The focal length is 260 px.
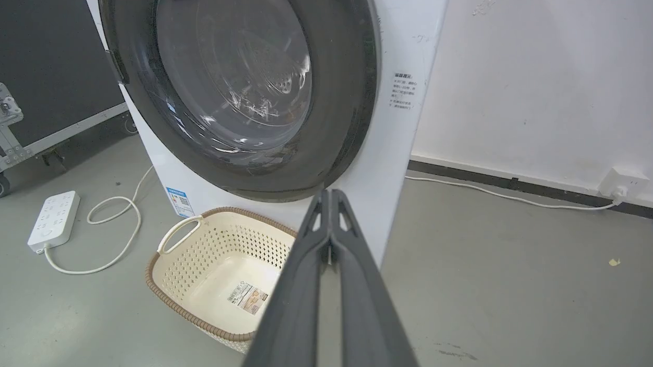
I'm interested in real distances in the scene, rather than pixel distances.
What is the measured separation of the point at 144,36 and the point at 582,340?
3.515 ft

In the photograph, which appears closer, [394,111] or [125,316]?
[394,111]

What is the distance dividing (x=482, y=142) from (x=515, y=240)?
0.331m

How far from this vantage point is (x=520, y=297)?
2.005 feet

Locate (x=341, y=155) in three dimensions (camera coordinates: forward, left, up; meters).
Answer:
(0.378, -0.022, 0.041)

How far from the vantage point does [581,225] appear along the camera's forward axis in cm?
79.3

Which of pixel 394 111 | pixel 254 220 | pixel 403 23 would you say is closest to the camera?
pixel 403 23

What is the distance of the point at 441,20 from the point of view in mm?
284

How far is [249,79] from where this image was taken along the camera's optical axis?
0.459 meters

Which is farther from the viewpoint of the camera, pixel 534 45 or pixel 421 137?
pixel 421 137

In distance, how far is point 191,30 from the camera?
0.433m

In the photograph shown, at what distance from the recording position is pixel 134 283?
61.9 cm

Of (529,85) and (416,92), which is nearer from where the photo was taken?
(416,92)

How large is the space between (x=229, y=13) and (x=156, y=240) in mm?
644

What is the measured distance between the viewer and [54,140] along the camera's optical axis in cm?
88.8

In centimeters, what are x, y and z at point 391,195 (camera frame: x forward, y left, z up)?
(44.9, -11.2, -2.1)

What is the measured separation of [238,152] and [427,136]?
2.264ft

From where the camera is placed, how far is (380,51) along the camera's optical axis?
0.310 metres

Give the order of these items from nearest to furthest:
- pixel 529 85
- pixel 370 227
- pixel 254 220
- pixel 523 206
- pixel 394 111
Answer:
pixel 394 111, pixel 370 227, pixel 254 220, pixel 529 85, pixel 523 206

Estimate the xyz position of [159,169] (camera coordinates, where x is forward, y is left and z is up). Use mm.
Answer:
(653, 436, 35)

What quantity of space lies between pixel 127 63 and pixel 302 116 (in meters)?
0.337

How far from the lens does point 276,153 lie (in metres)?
0.453

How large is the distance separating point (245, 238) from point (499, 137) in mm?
851
